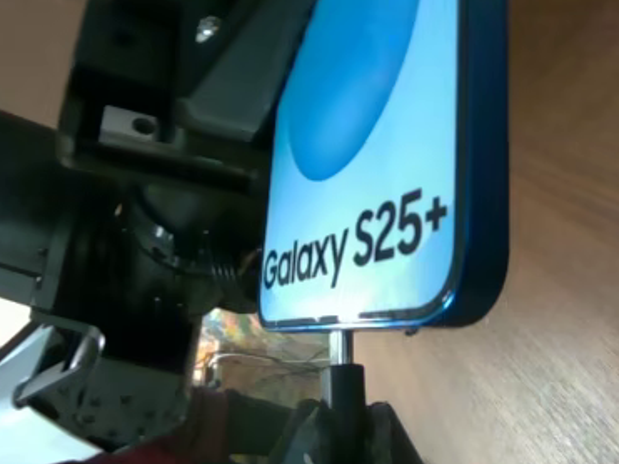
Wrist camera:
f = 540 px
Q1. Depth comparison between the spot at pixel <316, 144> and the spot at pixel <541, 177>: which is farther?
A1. spot at pixel <541, 177>

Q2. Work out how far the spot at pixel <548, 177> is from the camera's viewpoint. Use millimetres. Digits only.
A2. 448

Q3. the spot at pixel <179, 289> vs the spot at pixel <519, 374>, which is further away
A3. spot at pixel <519, 374>

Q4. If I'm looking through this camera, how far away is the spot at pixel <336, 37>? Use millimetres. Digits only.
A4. 107

